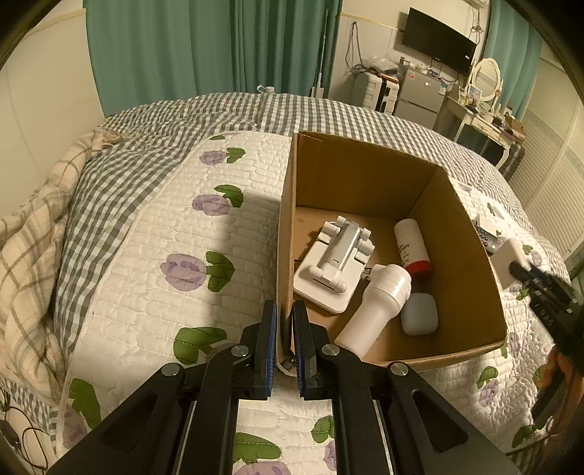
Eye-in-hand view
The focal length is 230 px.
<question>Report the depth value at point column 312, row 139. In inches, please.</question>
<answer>8.7 in</answer>
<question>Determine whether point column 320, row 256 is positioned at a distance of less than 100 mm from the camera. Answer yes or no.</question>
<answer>no</answer>
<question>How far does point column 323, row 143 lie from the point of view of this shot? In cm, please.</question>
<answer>22.2 cm</answer>
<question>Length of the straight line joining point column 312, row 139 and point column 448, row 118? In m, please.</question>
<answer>2.255 m</answer>
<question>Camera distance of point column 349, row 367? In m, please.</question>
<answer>0.066 m</answer>
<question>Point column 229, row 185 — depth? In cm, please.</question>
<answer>29.3 cm</answer>
